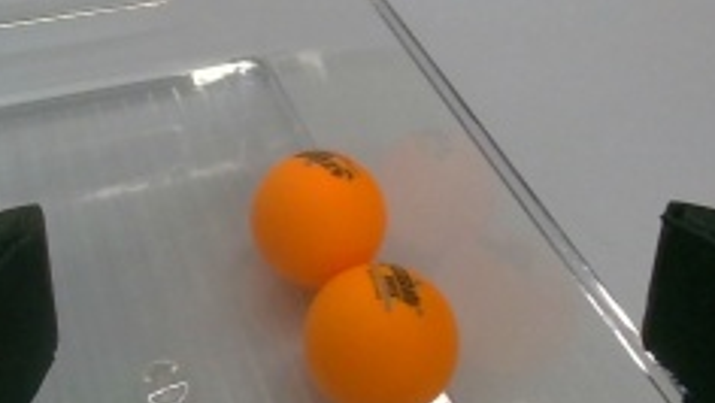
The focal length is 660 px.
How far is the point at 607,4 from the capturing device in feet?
1.134

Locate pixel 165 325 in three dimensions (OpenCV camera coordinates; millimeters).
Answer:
(-58, 37, 194)

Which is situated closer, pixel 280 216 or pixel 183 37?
pixel 280 216

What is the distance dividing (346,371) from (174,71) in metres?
0.153

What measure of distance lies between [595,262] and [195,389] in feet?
0.475

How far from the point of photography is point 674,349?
0.091 m

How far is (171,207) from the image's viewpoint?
0.722 feet

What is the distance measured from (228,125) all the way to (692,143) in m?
0.193

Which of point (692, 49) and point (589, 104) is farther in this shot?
point (692, 49)

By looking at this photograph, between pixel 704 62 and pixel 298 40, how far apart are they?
0.639 ft

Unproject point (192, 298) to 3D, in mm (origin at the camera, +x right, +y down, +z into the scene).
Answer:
(-52, 30, 201)

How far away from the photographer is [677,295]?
0.298 ft

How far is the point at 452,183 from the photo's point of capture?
252mm

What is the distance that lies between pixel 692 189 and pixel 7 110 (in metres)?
0.265

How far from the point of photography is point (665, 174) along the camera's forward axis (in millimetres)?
276

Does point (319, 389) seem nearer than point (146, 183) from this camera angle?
Yes

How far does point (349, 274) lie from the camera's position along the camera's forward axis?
16.9 centimetres

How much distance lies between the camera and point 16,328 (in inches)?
2.85

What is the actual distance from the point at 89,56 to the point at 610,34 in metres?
0.242

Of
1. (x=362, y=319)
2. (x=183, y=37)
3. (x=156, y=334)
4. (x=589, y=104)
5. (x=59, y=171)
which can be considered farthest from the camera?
(x=589, y=104)

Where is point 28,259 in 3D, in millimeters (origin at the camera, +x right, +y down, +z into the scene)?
(-39, 7, 74)

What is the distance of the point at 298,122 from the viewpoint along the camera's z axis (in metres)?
0.255

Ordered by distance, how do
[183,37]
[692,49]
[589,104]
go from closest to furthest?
[183,37] < [589,104] < [692,49]
